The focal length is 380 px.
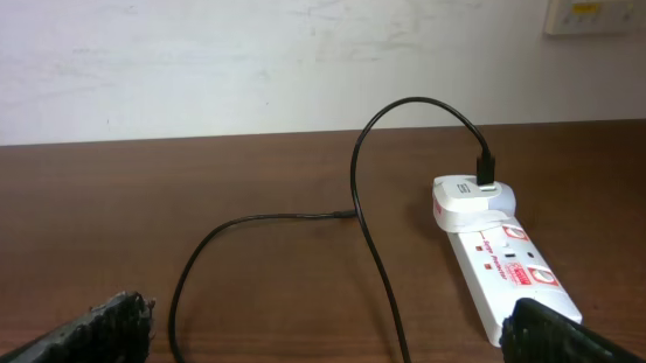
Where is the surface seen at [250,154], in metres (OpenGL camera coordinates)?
(-0.107, 0.040, -0.567)

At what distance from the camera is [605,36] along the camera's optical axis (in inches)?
21.21

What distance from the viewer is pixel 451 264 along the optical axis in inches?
13.69

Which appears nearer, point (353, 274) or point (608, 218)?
point (353, 274)

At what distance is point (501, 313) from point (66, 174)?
0.572m

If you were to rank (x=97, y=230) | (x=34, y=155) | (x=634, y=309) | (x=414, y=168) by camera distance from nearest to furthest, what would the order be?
(x=634, y=309) → (x=97, y=230) → (x=414, y=168) → (x=34, y=155)

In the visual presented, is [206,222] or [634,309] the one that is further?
[206,222]

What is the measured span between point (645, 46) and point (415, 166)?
399 millimetres

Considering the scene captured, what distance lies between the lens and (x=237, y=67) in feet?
1.883

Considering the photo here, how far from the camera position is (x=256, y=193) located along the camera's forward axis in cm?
47.1

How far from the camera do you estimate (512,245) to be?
12.80 inches

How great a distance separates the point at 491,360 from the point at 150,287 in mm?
286

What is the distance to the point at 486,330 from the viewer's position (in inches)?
11.07

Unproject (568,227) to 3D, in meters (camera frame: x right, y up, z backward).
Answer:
(0.253, -0.047, -0.383)

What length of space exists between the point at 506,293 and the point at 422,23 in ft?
1.326

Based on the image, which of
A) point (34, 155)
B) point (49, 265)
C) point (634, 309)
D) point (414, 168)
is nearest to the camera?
point (634, 309)

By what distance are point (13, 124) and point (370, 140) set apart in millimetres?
582

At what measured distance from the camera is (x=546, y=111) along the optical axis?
0.603m

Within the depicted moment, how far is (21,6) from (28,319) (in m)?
0.455

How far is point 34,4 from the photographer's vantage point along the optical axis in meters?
0.530

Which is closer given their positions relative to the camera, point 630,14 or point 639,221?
point 639,221

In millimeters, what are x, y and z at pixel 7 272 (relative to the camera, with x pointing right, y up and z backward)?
(-305, -88, -371)

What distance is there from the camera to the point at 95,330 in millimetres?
76
